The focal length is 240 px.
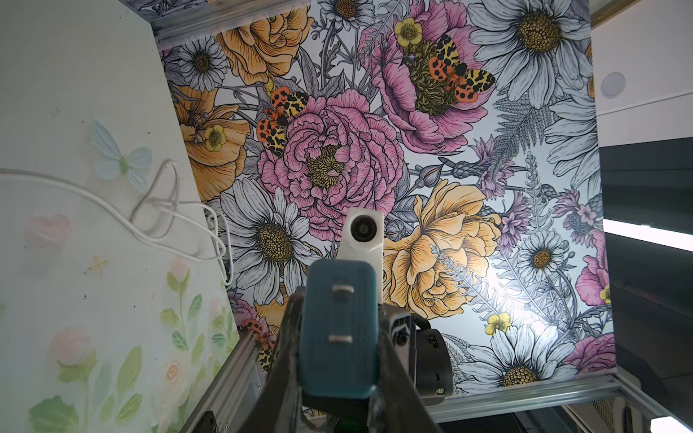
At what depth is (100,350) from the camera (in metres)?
0.310

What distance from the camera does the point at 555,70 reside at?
554mm

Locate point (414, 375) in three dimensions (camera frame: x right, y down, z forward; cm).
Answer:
(5.8, 12.1, 18.9)

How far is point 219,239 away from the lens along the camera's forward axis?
60.2cm

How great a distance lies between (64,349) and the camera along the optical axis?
276mm

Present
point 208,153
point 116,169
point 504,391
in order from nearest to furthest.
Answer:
1. point 116,169
2. point 208,153
3. point 504,391

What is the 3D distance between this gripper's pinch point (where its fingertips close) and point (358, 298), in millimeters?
19

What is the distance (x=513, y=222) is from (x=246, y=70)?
746mm

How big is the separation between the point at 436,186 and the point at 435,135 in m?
0.115

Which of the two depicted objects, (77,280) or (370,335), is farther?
(77,280)

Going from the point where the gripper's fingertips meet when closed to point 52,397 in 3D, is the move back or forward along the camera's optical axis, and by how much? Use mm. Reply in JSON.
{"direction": "forward", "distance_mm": 164}

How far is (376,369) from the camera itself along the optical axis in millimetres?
84

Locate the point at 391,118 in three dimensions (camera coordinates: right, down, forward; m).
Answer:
(0.127, -0.207, 0.590)

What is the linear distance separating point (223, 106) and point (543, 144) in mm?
780

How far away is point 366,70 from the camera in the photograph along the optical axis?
579mm

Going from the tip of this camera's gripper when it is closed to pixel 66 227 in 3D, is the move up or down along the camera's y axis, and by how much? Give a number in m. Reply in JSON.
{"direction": "up", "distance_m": 0.030}

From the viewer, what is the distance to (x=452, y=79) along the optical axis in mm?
570

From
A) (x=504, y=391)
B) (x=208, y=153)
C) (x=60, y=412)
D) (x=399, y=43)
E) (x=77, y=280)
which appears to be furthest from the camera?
(x=504, y=391)

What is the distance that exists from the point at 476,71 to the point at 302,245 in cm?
57.5

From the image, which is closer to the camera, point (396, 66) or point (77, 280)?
point (77, 280)

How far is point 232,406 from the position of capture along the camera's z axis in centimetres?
6.4

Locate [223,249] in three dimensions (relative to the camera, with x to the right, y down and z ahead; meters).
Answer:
(-0.296, 0.096, 0.622)

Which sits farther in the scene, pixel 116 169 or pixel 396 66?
pixel 396 66

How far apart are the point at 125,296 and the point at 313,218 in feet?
1.254

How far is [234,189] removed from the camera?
0.632 m

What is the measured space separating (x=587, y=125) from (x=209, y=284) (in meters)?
0.933

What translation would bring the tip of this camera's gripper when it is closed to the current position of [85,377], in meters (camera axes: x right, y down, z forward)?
(-0.302, 0.137, 0.194)
